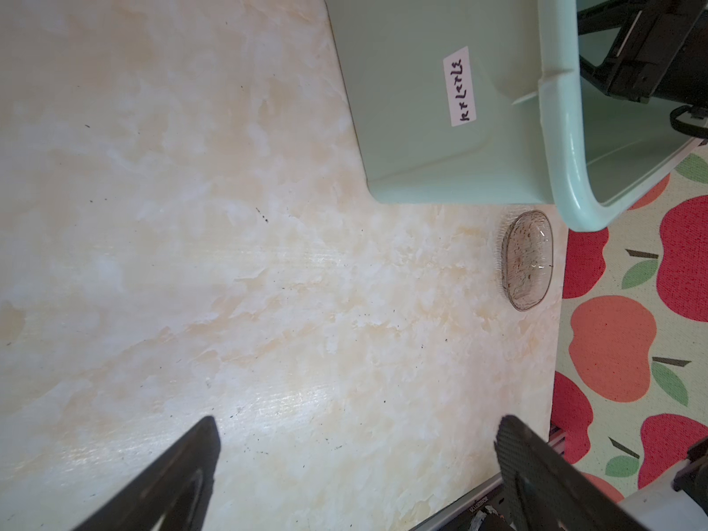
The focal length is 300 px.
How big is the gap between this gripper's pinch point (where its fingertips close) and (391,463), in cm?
31.3

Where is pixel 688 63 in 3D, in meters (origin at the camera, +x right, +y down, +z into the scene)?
(0.243, -0.137, 0.209)

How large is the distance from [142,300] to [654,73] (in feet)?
1.30

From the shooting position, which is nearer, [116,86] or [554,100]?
[554,100]

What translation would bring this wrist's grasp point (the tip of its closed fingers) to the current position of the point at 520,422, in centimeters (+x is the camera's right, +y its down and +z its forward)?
(4.7, -0.6, -0.9)

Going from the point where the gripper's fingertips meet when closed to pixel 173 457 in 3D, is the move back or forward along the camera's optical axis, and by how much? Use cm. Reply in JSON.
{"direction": "back", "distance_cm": 1.9}

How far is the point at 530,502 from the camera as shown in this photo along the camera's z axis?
0.08 metres

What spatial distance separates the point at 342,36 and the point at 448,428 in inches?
17.63

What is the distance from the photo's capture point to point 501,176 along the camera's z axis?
0.584 feet

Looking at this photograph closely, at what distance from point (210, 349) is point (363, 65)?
249 mm

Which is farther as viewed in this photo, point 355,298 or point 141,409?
point 355,298

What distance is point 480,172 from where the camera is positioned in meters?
0.19

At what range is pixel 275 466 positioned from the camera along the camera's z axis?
0.27 meters

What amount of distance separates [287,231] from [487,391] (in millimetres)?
389

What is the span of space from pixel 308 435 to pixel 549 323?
0.49m

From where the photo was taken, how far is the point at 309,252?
27.5 centimetres

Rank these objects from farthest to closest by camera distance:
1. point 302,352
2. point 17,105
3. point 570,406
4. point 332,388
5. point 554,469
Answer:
point 570,406
point 332,388
point 302,352
point 17,105
point 554,469

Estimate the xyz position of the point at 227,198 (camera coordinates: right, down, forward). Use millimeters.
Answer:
(-99, -49, 234)

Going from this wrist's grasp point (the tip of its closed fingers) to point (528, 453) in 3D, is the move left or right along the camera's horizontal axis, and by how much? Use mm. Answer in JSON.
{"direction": "right", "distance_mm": 45}

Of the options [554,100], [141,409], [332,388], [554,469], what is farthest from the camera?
[332,388]

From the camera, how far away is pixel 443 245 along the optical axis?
1.226ft

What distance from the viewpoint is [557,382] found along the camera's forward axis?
2.125 feet

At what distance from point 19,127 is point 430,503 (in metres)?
0.53

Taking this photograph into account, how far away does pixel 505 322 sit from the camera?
46.9 cm

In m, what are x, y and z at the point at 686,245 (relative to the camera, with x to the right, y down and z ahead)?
(0.554, -0.032, 0.482)

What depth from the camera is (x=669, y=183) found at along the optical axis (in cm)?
49.9

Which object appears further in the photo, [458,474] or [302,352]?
[458,474]
